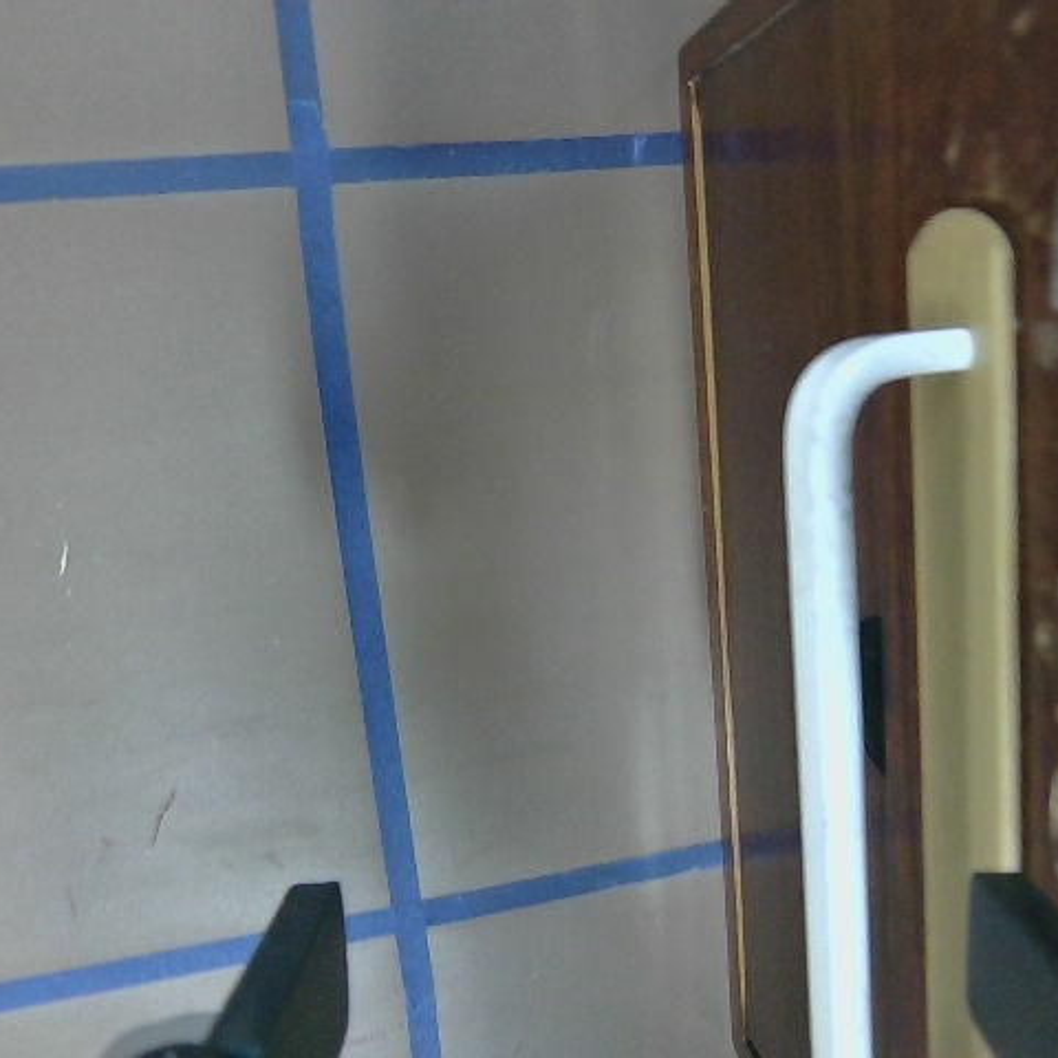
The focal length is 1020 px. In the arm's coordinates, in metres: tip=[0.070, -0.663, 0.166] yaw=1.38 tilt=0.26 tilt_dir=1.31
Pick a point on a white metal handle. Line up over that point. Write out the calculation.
White metal handle: pixel (845, 373)
Going straight down, the gripper lands at: (468, 642)
Offset right in the picture: about 0.042 m
Offset up in the picture: about 0.082 m
Picture right, in the arm's axes = (cos(yaw), sin(yaw)) = (cos(1.38), sin(1.38)) = (0.190, 0.982)
Picture up, in the arm's axes = (-sin(yaw), cos(yaw)) = (-0.982, 0.190)
Move = offset right * picture right + offset up * picture up = 0.042 * (0.190, 0.982) + 0.082 * (-0.982, 0.190) = (-0.073, 0.057) m
New position = tip + move = (0.070, -0.663) + (-0.073, 0.057) = (-0.003, -0.606) m
Distance to move = sqrt((-0.073)^2 + 0.057^2) = 0.093 m
Lined up to begin with (within 0.02 m)? 0.093 >= 0.02, so no
